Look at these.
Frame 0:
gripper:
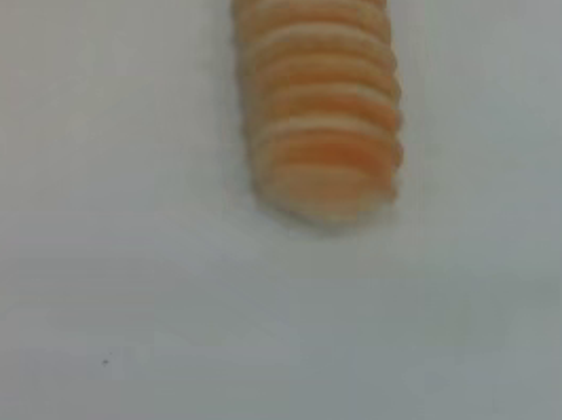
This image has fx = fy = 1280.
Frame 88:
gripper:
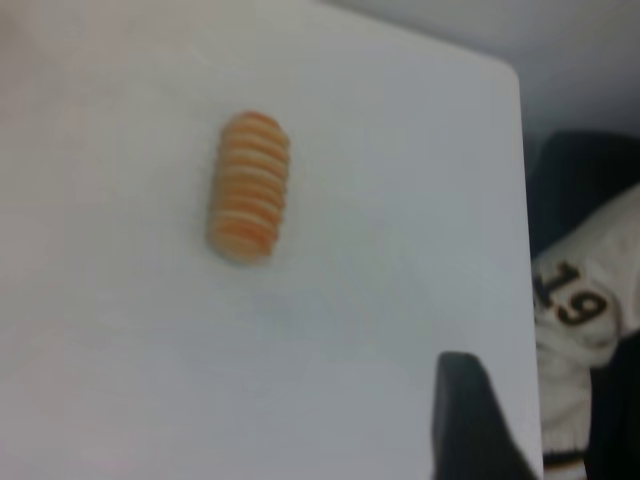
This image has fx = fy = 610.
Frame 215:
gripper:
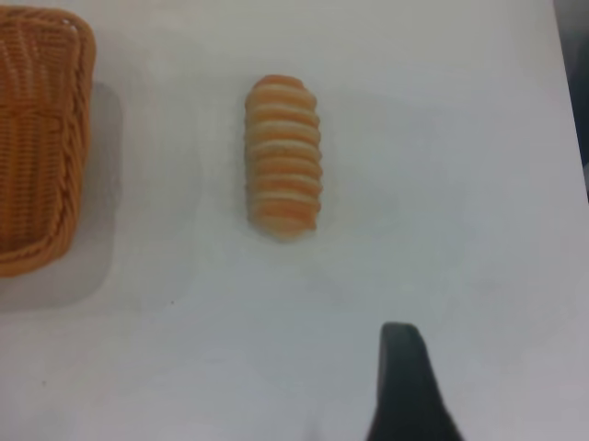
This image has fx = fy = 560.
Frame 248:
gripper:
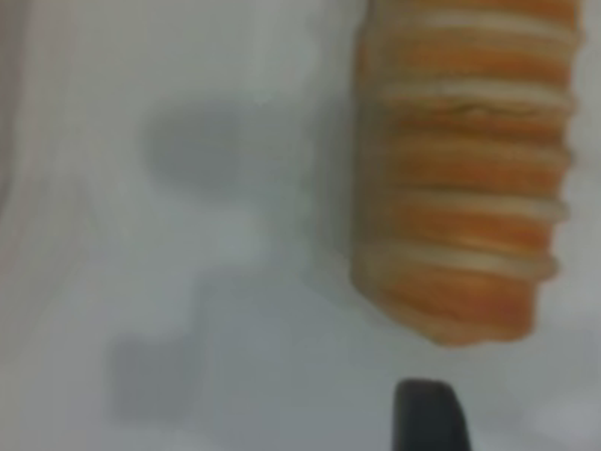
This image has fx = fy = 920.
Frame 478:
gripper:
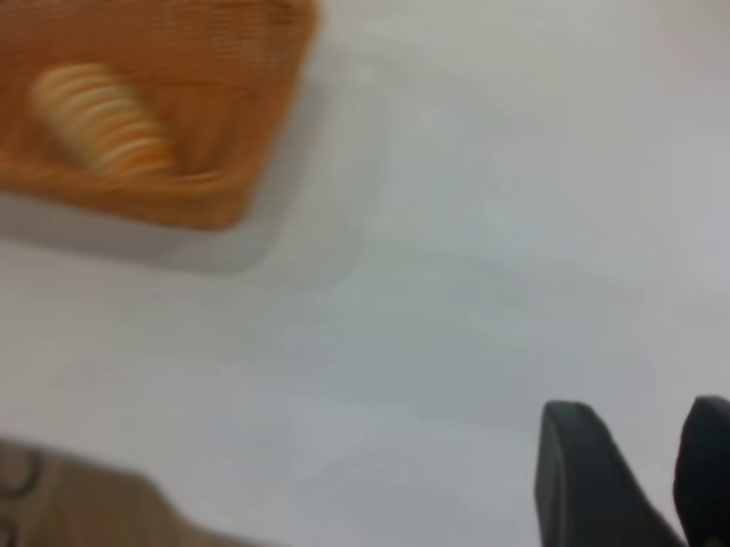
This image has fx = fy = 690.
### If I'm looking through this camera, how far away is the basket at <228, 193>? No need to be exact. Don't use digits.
forty-three centimetres

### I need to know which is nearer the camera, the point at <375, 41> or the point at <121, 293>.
the point at <121, 293>

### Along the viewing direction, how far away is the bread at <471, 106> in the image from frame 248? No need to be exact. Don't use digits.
twenty-five centimetres

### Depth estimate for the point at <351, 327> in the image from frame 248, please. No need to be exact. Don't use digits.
twenty-nine centimetres

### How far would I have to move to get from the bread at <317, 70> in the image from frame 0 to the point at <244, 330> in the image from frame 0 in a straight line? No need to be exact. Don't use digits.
ten centimetres

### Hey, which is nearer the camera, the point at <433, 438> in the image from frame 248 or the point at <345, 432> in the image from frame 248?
the point at <433, 438> in the image from frame 248

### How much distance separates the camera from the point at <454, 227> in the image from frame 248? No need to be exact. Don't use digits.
twenty-five centimetres

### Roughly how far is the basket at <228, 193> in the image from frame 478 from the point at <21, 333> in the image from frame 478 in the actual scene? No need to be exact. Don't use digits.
seventeen centimetres

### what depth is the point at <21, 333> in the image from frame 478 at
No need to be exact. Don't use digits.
forty-six centimetres

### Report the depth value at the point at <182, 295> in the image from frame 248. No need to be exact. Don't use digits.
twenty-eight centimetres

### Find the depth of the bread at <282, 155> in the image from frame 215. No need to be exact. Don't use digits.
forty-four centimetres

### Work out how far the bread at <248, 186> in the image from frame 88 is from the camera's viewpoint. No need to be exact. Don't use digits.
fifty centimetres

